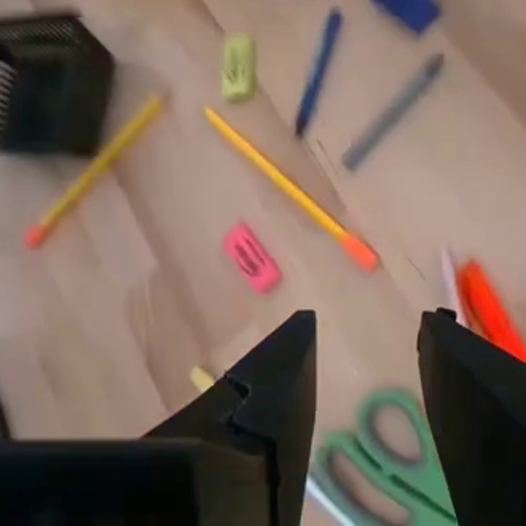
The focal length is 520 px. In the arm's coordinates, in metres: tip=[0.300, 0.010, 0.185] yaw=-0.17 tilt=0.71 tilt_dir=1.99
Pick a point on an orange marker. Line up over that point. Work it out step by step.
Orange marker: at (493, 311)
Spot straight below the gripper: (500, 346)
Gap right in the picture ≈ -0.001 m
Gap up in the picture ≈ 0.018 m
Picture right, in the arm's axes = (cos(yaw), sin(yaw)) = (cos(-0.17), sin(-0.17)) = (0.986, -0.169)
Picture up, in the arm's axes = (-sin(yaw), cos(yaw)) = (0.169, 0.986)
Move = gap right × picture right + gap up × picture up = -0.001 × (0.986, -0.169) + 0.018 × (0.169, 0.986) = (0.002, 0.018) m
Target = tip + move = (0.300, 0.010) + (0.002, 0.018) = (0.302, 0.028) m
Distance to move = √(0.002² + 0.018²) = 0.018 m
Lined up before moving (within 0.02 m)? 0.018 < 0.02, so yes
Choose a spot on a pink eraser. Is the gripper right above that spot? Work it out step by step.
Pink eraser: at (249, 259)
Spot straight below the gripper: (500, 346)
Gap right in the picture ≈ -0.153 m
Gap up in the picture ≈ 0.058 m
Picture right, in the arm's axes = (cos(yaw), sin(yaw)) = (cos(-0.17), sin(-0.17)) = (0.986, -0.169)
Picture up, in the arm's axes = (-sin(yaw), cos(yaw)) = (0.169, 0.986)
Move = gap right × picture right + gap up × picture up = -0.153 × (0.986, -0.169) + 0.058 × (0.169, 0.986) = (-0.141, 0.083) m
Target = tip + move = (0.300, 0.010) + (-0.141, 0.083) = (0.159, 0.093) m
Distance to move = √((-0.141)² + 0.083²) = 0.164 m
Lined up (within 0.02 m)? 0.164 ≥ 0.02, so no
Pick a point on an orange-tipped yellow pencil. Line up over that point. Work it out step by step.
Orange-tipped yellow pencil: at (290, 188)
Spot straight below the gripper: (500, 346)
Gap right in the picture ≈ -0.122 m
Gap up in the picture ≈ 0.102 m
Picture right, in the arm's axes = (cos(yaw), sin(yaw)) = (cos(-0.17), sin(-0.17)) = (0.986, -0.169)
Picture up, in the arm's axes = (-sin(yaw), cos(yaw)) = (0.169, 0.986)
Move = gap right × picture right + gap up × picture up = -0.122 × (0.986, -0.169) + 0.102 × (0.169, 0.986) = (-0.103, 0.121) m
Target = tip + move = (0.300, 0.010) + (-0.103, 0.121) = (0.197, 0.131) m
Distance to move = √((-0.103)² + 0.121²) = 0.159 m
Lined up before moving (within 0.02 m)? 0.159 ≥ 0.02, so no
